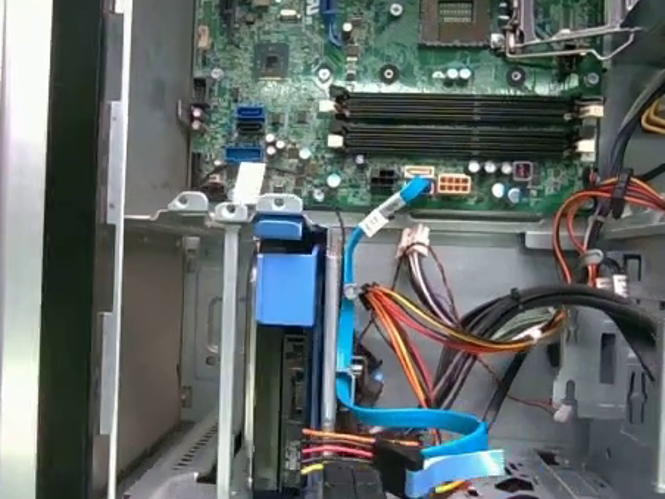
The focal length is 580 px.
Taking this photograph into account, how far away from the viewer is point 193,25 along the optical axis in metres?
0.36

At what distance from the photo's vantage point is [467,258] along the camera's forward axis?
35.9 cm

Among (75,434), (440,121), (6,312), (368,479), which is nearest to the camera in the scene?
(368,479)

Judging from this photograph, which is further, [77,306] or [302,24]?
[302,24]

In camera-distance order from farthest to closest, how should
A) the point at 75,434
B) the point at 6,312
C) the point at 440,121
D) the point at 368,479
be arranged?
the point at 6,312 > the point at 440,121 > the point at 75,434 > the point at 368,479

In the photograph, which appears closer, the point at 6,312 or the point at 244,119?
the point at 244,119

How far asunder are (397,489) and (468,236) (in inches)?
8.61

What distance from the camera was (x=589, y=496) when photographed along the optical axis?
0.30 m

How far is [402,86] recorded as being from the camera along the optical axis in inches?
13.91

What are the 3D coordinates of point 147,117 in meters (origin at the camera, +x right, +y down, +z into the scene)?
(-0.096, -0.068, 0.299)

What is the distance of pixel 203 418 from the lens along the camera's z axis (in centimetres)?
34.9

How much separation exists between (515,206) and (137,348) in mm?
227

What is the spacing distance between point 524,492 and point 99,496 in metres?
0.21

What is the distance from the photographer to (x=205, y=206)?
0.704ft

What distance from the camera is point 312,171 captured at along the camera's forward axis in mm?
354

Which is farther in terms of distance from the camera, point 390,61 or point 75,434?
point 390,61

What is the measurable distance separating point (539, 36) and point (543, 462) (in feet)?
0.81

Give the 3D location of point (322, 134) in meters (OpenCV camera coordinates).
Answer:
(-0.006, -0.069, 0.354)

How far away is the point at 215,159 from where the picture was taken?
356mm

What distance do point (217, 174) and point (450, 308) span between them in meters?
0.16

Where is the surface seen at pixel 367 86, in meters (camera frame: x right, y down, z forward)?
(0.021, -0.098, 0.354)

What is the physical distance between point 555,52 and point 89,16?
254mm

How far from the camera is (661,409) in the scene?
0.660 feet
